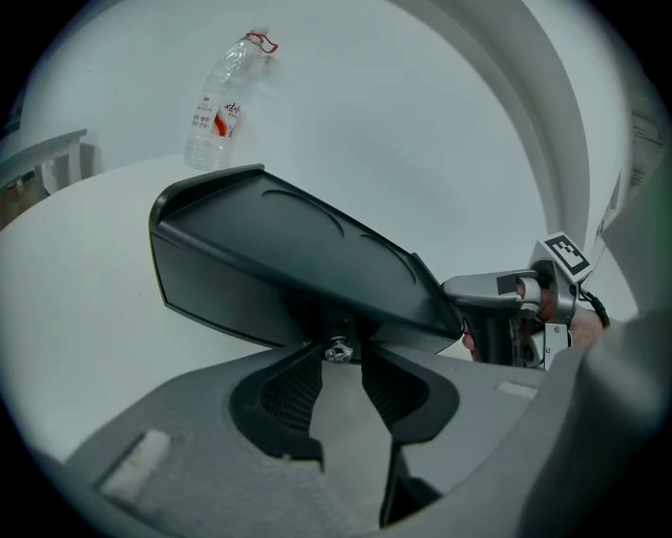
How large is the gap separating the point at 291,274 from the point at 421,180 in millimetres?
399

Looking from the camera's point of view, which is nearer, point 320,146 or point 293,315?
point 293,315

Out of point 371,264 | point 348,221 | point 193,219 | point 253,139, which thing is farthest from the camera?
point 253,139

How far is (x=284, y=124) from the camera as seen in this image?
0.25 metres

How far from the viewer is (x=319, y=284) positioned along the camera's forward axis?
8.1 centimetres

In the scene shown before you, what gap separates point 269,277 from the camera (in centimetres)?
7.0

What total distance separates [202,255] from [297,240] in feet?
0.18

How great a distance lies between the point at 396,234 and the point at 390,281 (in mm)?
343

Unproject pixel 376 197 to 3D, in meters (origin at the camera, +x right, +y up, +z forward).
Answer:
(0.098, 0.173, 0.363)

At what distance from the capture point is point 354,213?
38.8 cm

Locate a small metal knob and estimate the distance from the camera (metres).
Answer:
(337,350), 0.092 metres

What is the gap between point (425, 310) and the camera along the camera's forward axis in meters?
0.12

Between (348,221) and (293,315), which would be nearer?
(293,315)

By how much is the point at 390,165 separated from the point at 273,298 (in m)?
0.38

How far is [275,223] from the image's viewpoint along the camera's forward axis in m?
0.10

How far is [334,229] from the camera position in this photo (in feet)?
0.42

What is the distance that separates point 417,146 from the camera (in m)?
0.28

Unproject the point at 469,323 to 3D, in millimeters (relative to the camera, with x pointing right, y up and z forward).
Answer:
(141, -59, 133)
